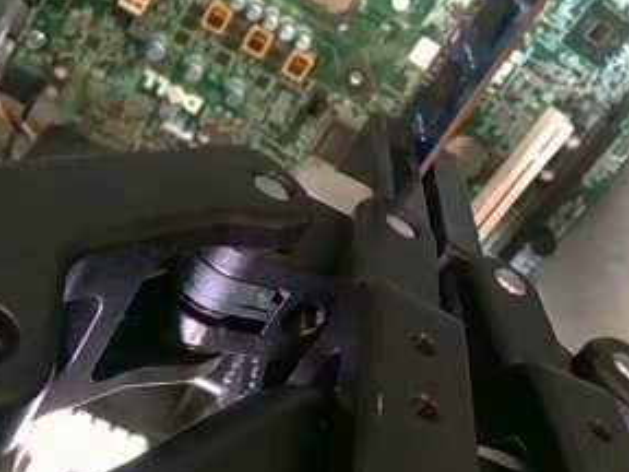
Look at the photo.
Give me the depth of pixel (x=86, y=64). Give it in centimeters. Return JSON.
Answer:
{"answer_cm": 35.7}
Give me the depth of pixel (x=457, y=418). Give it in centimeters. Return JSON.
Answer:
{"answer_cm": 8.4}
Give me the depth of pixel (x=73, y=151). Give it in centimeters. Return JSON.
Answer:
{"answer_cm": 30.8}
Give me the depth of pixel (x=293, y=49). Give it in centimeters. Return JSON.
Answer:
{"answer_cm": 34.7}
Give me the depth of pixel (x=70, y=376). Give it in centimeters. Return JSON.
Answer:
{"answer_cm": 9.3}
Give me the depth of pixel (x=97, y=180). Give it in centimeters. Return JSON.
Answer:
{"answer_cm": 9.6}
